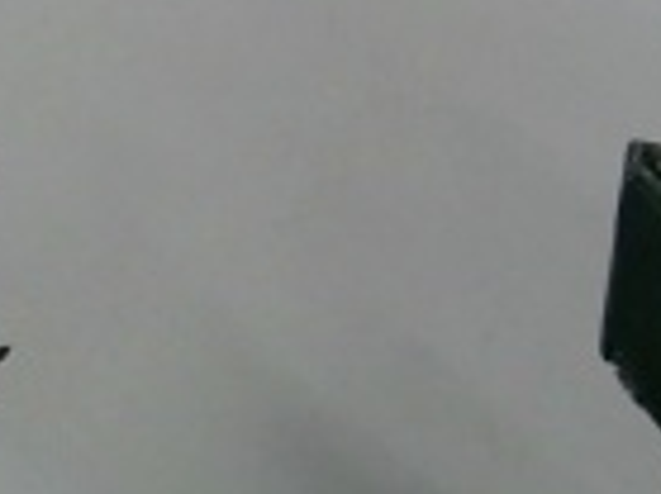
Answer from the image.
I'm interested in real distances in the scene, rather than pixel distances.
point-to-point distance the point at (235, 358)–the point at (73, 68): 64 mm.
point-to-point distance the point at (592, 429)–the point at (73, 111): 101 mm.
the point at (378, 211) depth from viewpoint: 177 mm.
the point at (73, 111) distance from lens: 180 mm.
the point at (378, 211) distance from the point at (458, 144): 21 mm.
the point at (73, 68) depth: 185 mm.
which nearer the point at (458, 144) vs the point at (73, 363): The point at (73, 363).
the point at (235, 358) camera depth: 162 mm.
